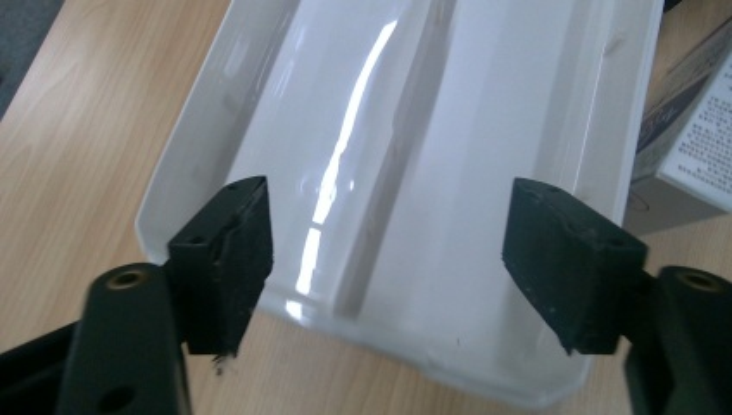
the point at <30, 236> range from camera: 31 cm
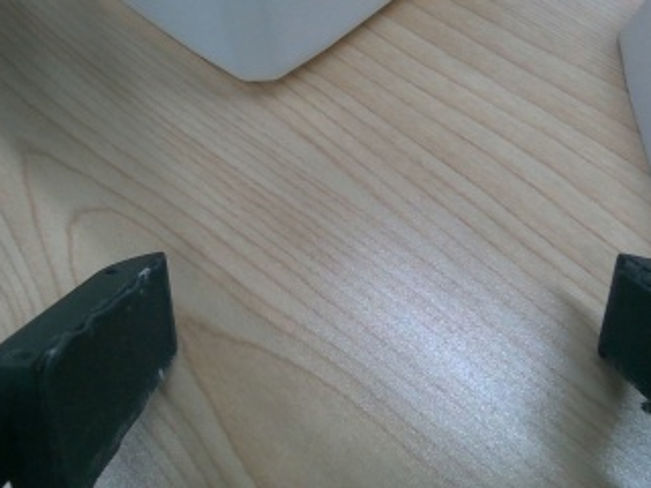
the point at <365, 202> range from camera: 11 cm
